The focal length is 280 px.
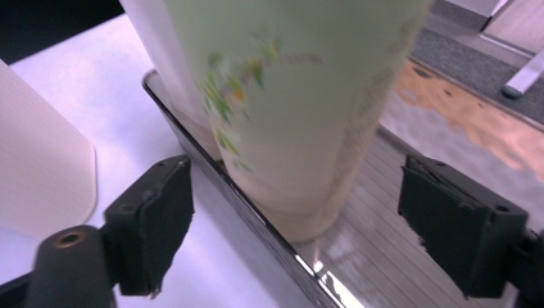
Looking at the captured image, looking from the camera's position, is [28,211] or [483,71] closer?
[28,211]

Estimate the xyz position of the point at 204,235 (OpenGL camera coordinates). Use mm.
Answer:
(-50, -62, -210)

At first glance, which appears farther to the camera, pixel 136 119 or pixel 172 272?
pixel 136 119

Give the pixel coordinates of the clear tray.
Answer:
[257, 217]

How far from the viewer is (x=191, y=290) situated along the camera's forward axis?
0.190 metres

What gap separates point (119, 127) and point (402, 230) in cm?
26.6

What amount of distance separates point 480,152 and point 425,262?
0.282ft

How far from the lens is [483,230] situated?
64 mm

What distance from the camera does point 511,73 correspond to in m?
1.138

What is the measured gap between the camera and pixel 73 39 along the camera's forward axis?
0.354m

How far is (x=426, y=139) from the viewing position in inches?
8.82

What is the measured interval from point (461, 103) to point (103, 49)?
0.379 metres

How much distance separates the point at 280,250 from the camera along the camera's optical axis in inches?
5.62

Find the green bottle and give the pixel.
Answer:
[289, 96]

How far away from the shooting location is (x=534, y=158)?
168mm

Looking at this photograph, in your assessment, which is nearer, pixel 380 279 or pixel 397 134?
pixel 380 279

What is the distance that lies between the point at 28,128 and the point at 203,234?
0.133m

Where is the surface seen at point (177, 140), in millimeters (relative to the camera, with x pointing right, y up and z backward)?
(-87, 12, -259)

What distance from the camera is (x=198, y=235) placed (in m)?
0.210
